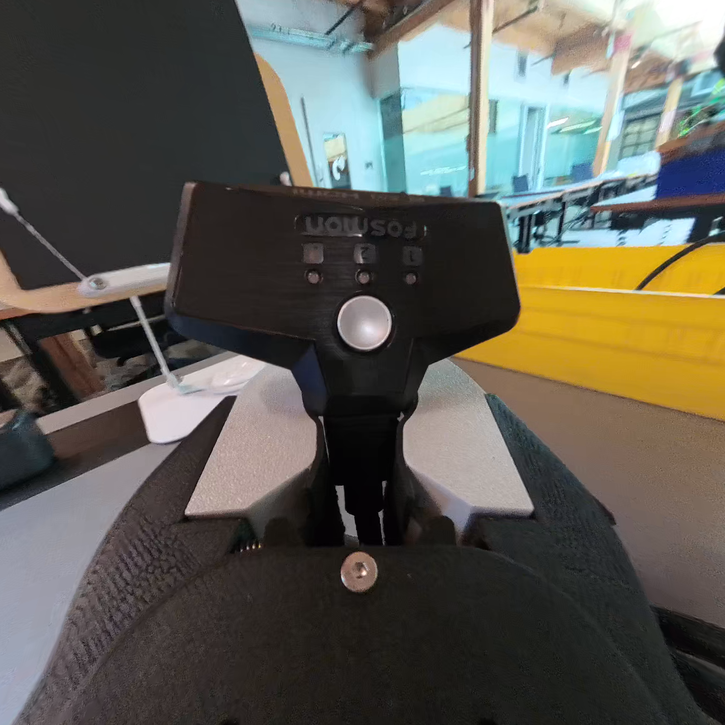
Q1. How long would a straight line from the yellow bin at (612, 325) to the switch at (345, 270) be, in meters? Number only.
A1. 0.284

Q2. In this picture, how far from the camera is the grey worktop at (588, 451), in meters? Number only.
A2. 0.234

Q3. camera to the yellow bin at (612, 325) distance pls
In meters, please. Number only.
A3. 0.260

